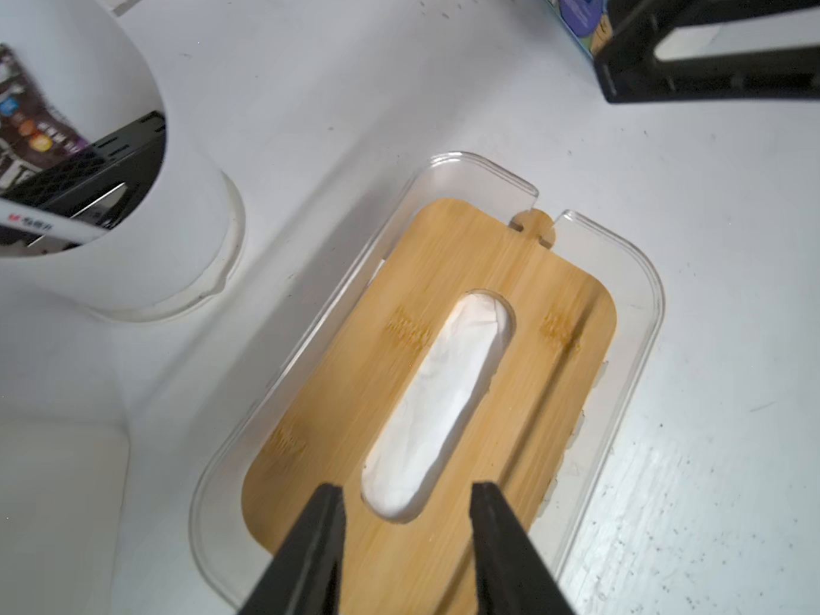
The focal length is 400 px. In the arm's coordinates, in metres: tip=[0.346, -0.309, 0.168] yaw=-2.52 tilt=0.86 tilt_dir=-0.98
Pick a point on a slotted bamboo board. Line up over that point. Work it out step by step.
Slotted bamboo board: pixel (407, 568)
Going straight down, the gripper lands at: (405, 478)
Offset right in the picture ≈ 0.000 m
Offset up in the picture ≈ -0.029 m
Picture right, in the arm's axes = (cos(yaw), sin(yaw)) = (cos(-2.52), sin(-2.52)) = (-0.813, -0.582)
Picture up, in the arm's axes = (-sin(yaw), cos(yaw)) = (0.582, -0.813)
Move = offset right × picture right + offset up × picture up = 0.000 × (-0.813, -0.582) + (-0.029) × (0.582, -0.813) = (-0.017, 0.024) m
Target = tip + move = (0.346, -0.309) + (-0.017, 0.024) = (0.329, -0.285) m
Length of the move = √((-0.017)² + 0.024²) = 0.029 m
Lined up already (within 0.02 m)? 0.029 ≥ 0.02, so no
